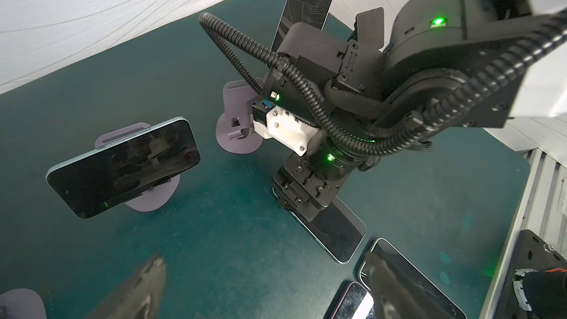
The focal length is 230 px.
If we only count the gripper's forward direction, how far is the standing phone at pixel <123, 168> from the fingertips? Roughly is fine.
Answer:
approximately 16 cm
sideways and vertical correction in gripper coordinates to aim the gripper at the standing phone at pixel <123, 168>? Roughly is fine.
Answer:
left: 16 cm, then down: 6 cm
